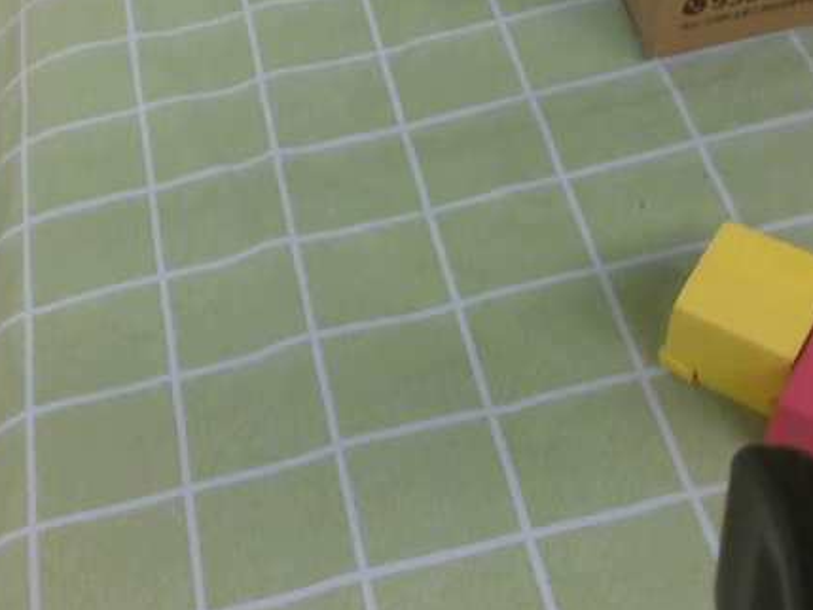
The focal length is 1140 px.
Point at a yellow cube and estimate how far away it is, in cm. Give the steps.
Position in the image: (755, 298)
Edges: (709, 387), (781, 243)
Size in the image = sqrt((781 - 709)**2 + (387 - 243)**2) = 161 px
Real size ~ 4.8 cm
Distance from the camera = focal length * real size / size in the image = 1140 * 4.8 / 161 = 34.0 cm
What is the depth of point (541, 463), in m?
0.344
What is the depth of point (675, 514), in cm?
33.0
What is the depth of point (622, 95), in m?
0.425
